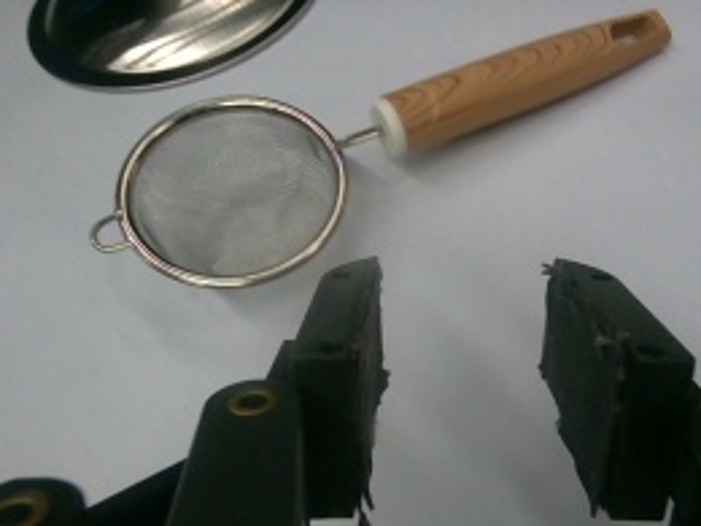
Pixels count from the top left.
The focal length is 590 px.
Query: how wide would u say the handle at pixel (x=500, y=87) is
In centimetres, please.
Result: It measures about 2.0 centimetres.
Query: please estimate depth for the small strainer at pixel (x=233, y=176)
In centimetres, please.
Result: About 20.6 centimetres from the camera.
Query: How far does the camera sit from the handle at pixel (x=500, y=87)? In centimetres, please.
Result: Around 19.9 centimetres.
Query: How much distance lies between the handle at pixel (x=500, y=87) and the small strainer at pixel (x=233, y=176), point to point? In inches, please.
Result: Straight line: 3.8 inches.
